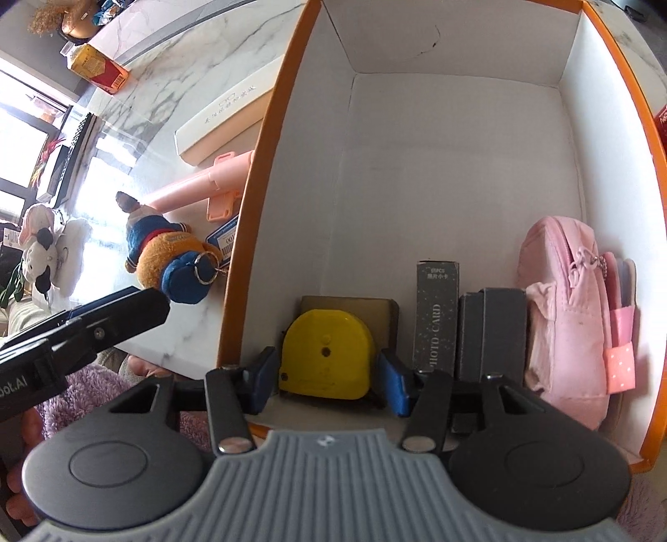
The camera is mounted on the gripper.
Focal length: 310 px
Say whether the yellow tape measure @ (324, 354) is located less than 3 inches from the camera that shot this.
No.
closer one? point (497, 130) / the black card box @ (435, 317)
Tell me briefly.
Looks like the black card box @ (435, 317).
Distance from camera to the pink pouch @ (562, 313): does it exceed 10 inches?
No.
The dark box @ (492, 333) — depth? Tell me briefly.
5.2 inches or so.
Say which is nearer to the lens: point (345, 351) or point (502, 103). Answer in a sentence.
Point (345, 351) sits closer.
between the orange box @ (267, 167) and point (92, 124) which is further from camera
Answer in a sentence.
The farther one is point (92, 124).
